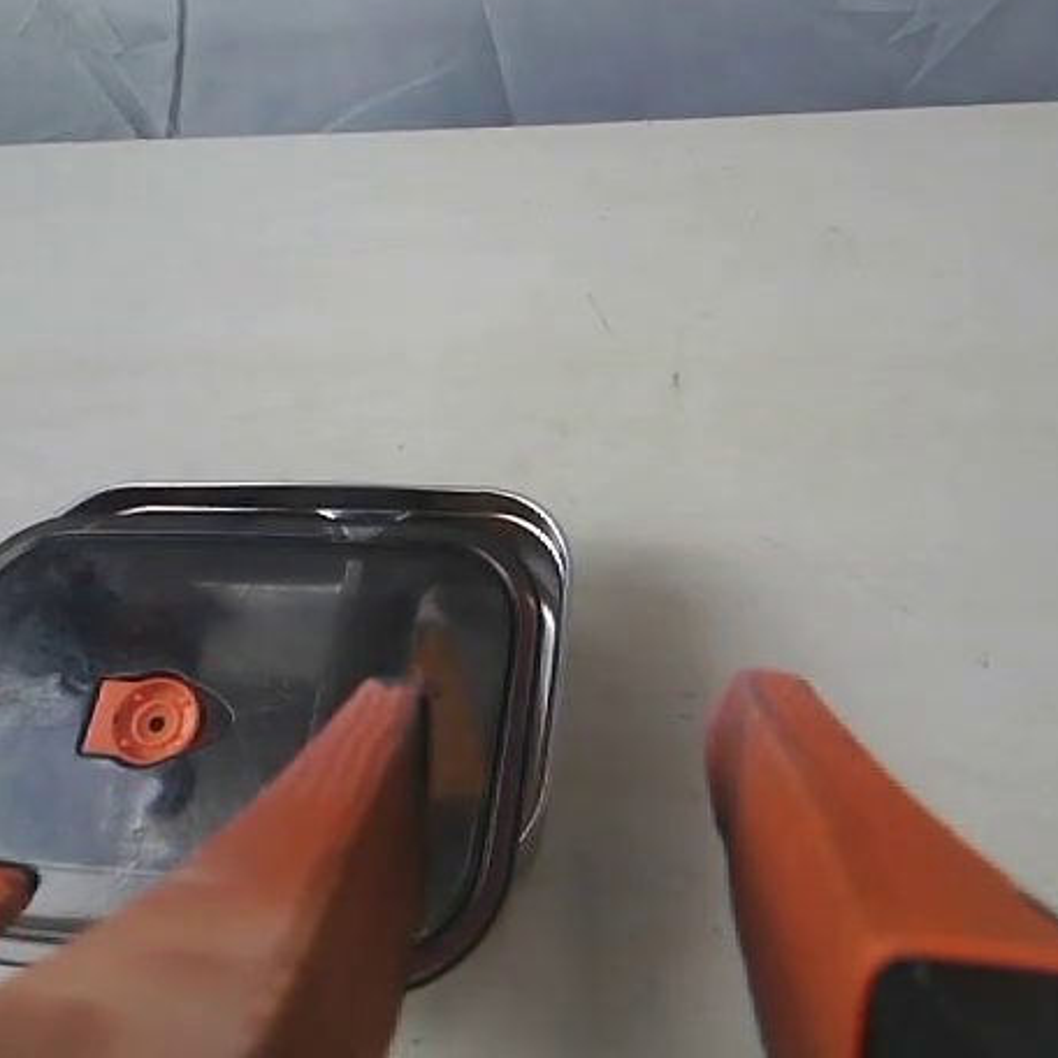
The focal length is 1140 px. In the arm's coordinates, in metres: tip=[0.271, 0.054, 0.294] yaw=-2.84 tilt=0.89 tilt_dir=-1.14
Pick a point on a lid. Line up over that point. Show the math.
Lid: pixel (135, 662)
Where the gripper would land: (711, 1014)
Gap right in the picture ≈ -0.197 m
Gap up in the picture ≈ 0.108 m
Picture right, in the arm's axes = (cos(yaw), sin(yaw)) = (cos(-2.84), sin(-2.84)) = (-0.955, -0.297)
Picture up, in the arm's axes = (-sin(yaw), cos(yaw)) = (0.297, -0.955)
Move = gap right × picture right + gap up × picture up = -0.197 × (-0.955, -0.297) + 0.108 × (0.297, -0.955) = (0.220, -0.045) m
Goal = tip + move = (0.271, 0.054) + (0.220, -0.045) = (0.491, 0.009) m
Length of the move = √(0.220² + (-0.045)²) = 0.225 m
Lined up before the move (within 0.02 m)? 0.225 ≥ 0.02, so no
